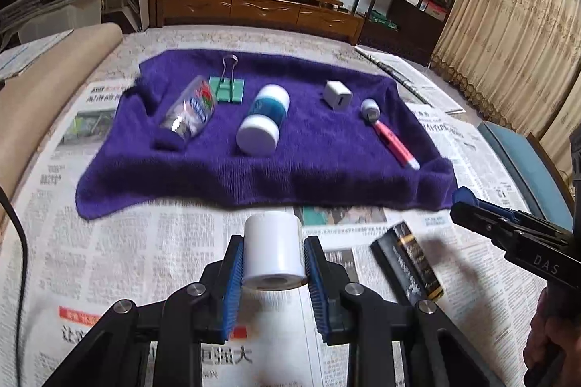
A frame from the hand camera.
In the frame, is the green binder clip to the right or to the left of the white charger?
left
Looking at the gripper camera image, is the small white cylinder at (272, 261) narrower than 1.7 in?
yes
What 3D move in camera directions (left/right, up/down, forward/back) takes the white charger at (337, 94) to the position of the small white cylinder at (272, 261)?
3 in left, 5 in down, 7 in back
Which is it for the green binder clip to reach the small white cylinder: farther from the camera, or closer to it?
closer
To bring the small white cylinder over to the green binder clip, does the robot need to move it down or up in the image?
up
